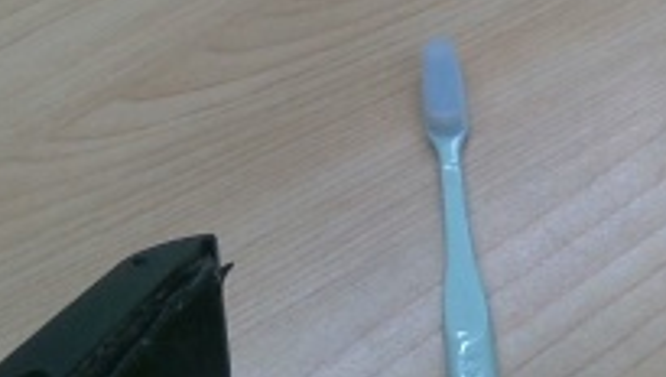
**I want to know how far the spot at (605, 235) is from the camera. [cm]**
Its depth is about 18.4 cm.

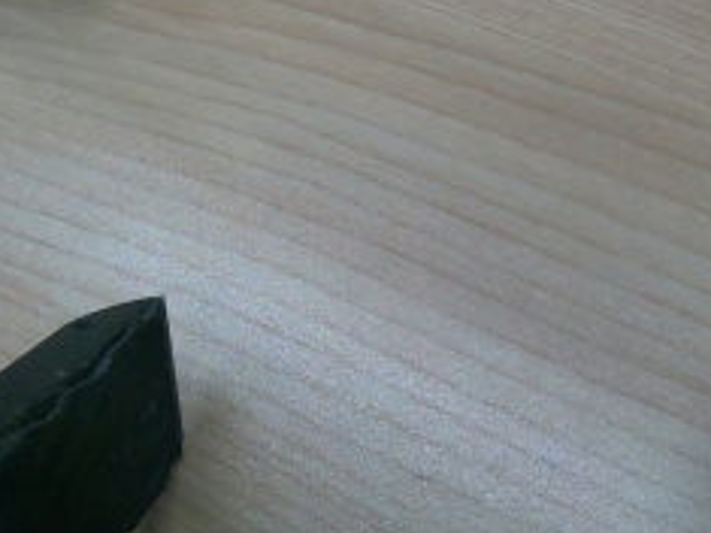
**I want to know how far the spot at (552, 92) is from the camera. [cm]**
Its depth is about 12.2 cm.

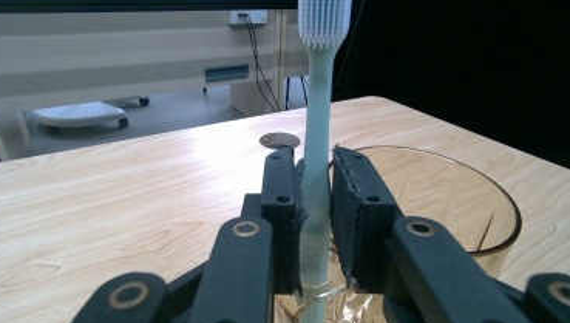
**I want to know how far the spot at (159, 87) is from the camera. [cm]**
Its depth is about 143.9 cm.

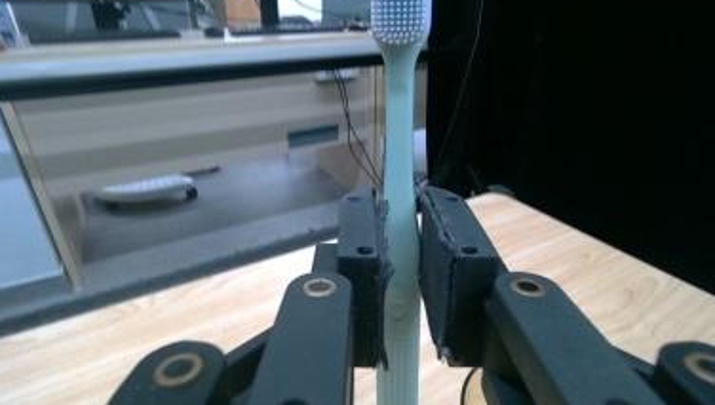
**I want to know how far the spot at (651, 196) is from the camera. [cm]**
Its depth is about 116.5 cm.

